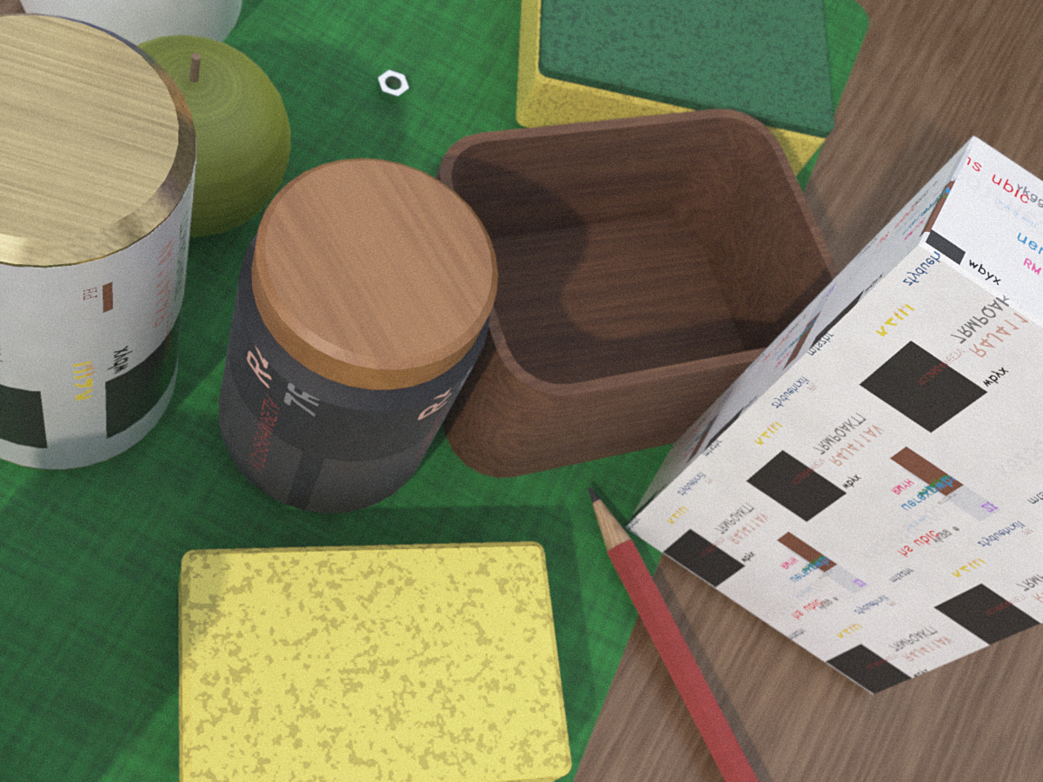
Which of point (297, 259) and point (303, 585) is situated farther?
point (303, 585)

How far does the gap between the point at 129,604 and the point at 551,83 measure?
22.3 cm

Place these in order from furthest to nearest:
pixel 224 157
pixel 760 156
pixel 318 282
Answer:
pixel 760 156 > pixel 224 157 > pixel 318 282

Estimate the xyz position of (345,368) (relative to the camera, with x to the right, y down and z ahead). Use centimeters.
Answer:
(-4.1, -0.5, 29.8)

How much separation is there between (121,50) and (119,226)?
0.150 ft

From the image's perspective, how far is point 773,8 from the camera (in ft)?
1.567

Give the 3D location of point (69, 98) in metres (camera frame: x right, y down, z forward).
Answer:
(-0.098, -0.064, 0.276)

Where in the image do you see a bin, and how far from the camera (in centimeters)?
(625, 280), 44.5 centimeters

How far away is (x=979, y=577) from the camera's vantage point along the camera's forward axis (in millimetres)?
330

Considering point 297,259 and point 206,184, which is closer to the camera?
point 297,259

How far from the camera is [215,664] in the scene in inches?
12.71

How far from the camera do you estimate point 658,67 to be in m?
0.449

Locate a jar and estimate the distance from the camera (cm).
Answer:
[353, 332], 29.7 cm

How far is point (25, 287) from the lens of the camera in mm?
269

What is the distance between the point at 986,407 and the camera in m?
0.282

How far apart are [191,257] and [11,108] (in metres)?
0.135

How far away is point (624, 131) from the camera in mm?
399

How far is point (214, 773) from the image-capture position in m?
0.312

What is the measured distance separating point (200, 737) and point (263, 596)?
0.128 feet
